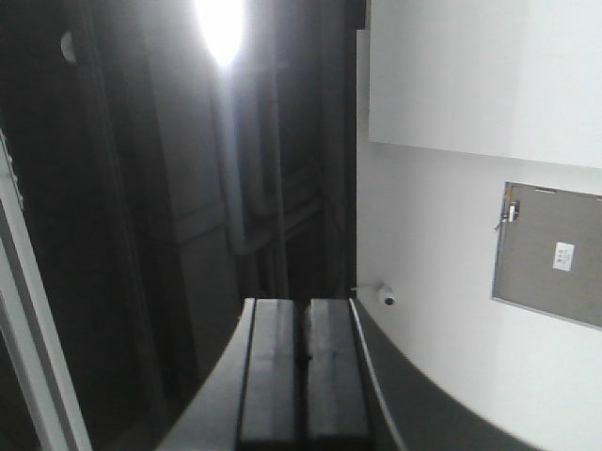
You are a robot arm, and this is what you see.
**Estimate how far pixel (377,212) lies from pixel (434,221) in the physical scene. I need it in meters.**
0.36 m

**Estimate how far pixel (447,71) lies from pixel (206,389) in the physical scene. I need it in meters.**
2.16 m

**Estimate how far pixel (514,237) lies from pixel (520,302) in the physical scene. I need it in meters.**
0.34 m

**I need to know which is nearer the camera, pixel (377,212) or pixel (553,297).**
pixel (553,297)

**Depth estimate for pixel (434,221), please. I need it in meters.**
2.53 m

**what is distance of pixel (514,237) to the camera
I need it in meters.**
2.26 m

